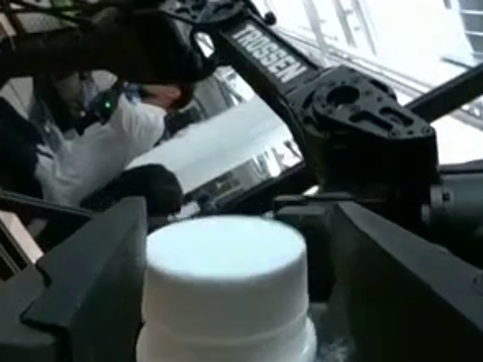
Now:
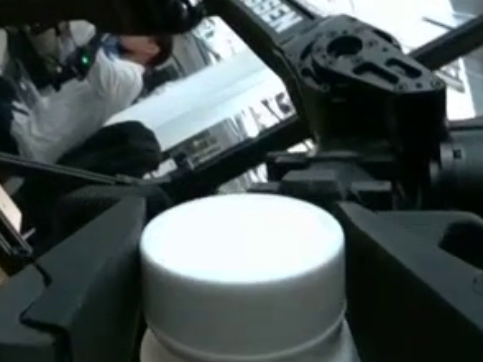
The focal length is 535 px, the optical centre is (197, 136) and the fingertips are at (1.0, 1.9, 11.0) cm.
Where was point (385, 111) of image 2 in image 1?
[381, 156]
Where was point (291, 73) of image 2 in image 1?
[294, 121]
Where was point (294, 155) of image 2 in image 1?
[300, 195]
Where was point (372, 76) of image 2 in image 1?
[367, 124]
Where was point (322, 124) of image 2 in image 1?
[325, 168]
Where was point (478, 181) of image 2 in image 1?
[467, 223]
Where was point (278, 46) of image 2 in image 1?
[283, 95]
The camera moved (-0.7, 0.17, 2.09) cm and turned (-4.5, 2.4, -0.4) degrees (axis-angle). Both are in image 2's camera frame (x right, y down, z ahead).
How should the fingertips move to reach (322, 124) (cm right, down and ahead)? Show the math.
Match in image 1: (325, 168)
Lens distortion: small
Corrected for the turn = (325, 168) rotated by (4.5, -2.4, 0.4) degrees = (301, 127)
Shift in x = 301 − 322 = -21 px
Pixels from centre = 301 − 197 = 104 px
Depth = (focal length × move right − pixels from centre × move ahead) / shift = (535 × (-0.7) − 104 × 2.09) / (-21) = (-374.5 − 217.36) / (-21) = -591.86 / (-21) = 28.2 cm
Right of the camera = (x − centre x) × depth / focal length = (322 − 197) × 28.2 / 535 = 6.6 cm
Down from the camera = (y − centre y) × depth / focal length = (124 − 136) × 28.2 / 535 = -0.6 cm
From the fingertips = (right, down, depth) − fingertips = (6.6, -0.6, 28.2) − (1.0, 1.9, 11.0) = (5.6, -2.5, 17.2) cm
Between the fingers? no
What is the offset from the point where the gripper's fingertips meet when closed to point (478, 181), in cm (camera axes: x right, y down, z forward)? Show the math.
Match in image 1: (467, 223)
Lens distortion: small
Corrected for the turn = (467, 223) rotated by (4.5, -2.4, 0.4) degrees = (437, 181)
Shift in x = 437 − 478 = -41 px
Pixels from centre = 437 − 197 = 240 px
Depth = (focal length × move right − pixels from centre × move ahead) / shift = (535 × (-0.7) − 240 × 2.09) / (-41) = (-374.5 − 501.6) / (-41) = -876.1 / (-41) = 21.4 cm
Right of the camera ≈ 11.4 cm
Down from the camera ≈ 1.8 cm
From the fingertips = (right, down, depth) − fingertips = (11.4, 1.8, 21.4) − (1.0, 1.9, 11.0) = (10.4, -0.1, 10.4) cm
Between the fingers? no
